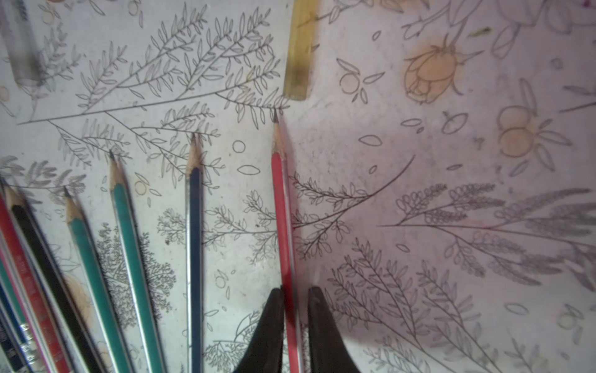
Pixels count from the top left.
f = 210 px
Tell me how to nudge the arm so it's aiming right at the yellow cap @ (298, 52). Use mm. A rough figure will do. Don't use digits.
Answer: One millimetre to the right and ninety-four millimetres up
How far do I shift left or right to line up with the red pencil @ (280, 210) (mm)? A rough figure will do. Don't use digits.
Answer: Seven millimetres to the left
wrist camera: gripper needs up or down to point at the red pencil @ (280, 210)?
Answer: Up
How far forward along the tool axis does the red pencil @ (280, 210) sit relative to the gripper's fingertips (mm)? A rough figure will do. Don't use digits.
Answer: Eighteen millimetres
How far into the scene is the yellow cap @ (298, 52), counting from the camera (mm)? A rough figure will do. Don't use digits.
Answer: Eighty-eight millimetres
